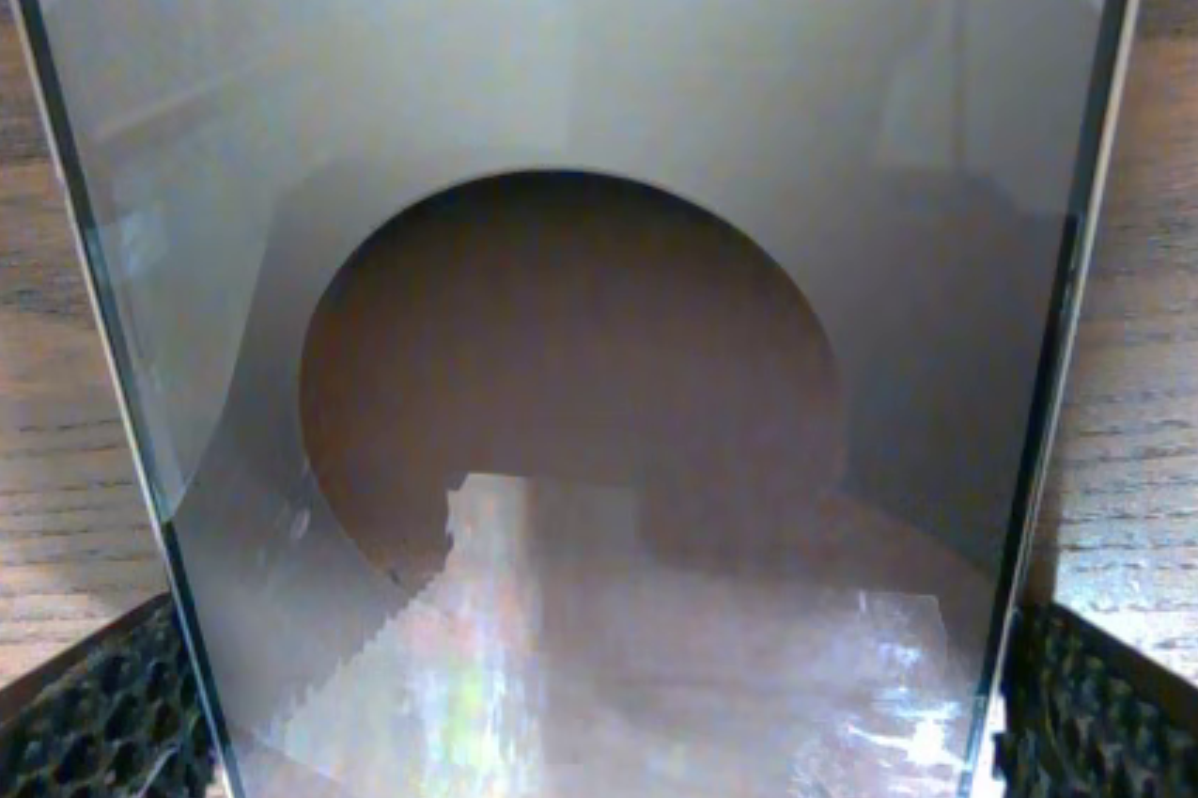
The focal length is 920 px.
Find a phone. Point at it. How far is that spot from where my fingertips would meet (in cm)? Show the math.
Where the fingertips would meet: at (627, 650), depth ~ 9.5 cm
Phone: at (582, 117), depth ~ 6.9 cm
Ahead = object depth - fingertip depth = 6.9 - 9.5 = -2.6 cm
Right of the fingertips ~ -0.3 cm
Down from the fingertips ~ -4.9 cm
Straight-line distance = sqrt(ahead**2 + right**2 + down**2) = sqrt((-2.6)**2 + (-0.3)**2 + (-4.9)**2) = 5.6 cm
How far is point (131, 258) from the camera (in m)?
0.07
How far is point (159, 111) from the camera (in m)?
0.07
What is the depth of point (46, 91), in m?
0.07
